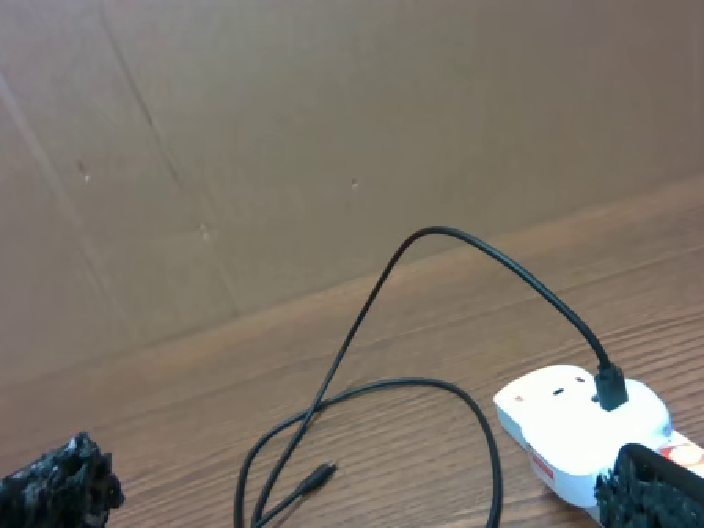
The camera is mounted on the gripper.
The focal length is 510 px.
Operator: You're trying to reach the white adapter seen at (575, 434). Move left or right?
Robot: Right
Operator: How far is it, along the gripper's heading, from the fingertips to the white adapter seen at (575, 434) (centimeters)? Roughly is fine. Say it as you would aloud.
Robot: Thirteen centimetres
